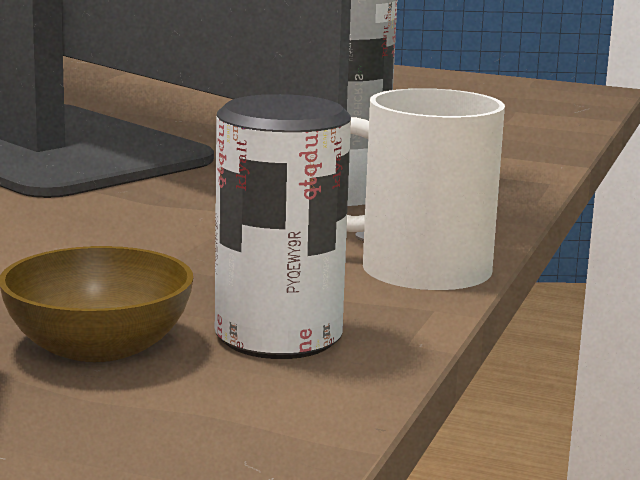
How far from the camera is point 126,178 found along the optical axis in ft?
3.171

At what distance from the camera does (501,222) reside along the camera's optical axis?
909 millimetres

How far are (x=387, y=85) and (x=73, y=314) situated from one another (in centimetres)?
36.6

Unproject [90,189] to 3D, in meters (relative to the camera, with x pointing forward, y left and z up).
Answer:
(0.946, 0.160, 0.035)

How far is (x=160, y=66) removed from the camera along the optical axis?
0.926 m

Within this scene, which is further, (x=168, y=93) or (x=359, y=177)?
(x=168, y=93)

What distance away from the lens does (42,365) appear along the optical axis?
25.97 inches

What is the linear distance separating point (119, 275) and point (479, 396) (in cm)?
213.0

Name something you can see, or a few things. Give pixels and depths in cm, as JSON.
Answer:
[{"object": "mug", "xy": [430, 187], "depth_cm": 76.1}, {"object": "can", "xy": [281, 224], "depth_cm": 65.0}]

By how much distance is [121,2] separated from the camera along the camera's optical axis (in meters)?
0.942

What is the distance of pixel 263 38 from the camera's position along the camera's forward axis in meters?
0.848

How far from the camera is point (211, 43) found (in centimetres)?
88.4

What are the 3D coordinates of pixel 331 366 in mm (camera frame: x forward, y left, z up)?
(670, -6, -62)

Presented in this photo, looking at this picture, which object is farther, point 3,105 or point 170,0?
point 3,105

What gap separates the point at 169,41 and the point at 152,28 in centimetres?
1.9

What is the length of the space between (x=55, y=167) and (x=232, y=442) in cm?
43.2

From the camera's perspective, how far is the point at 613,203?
202.2cm

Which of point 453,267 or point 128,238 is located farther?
point 128,238
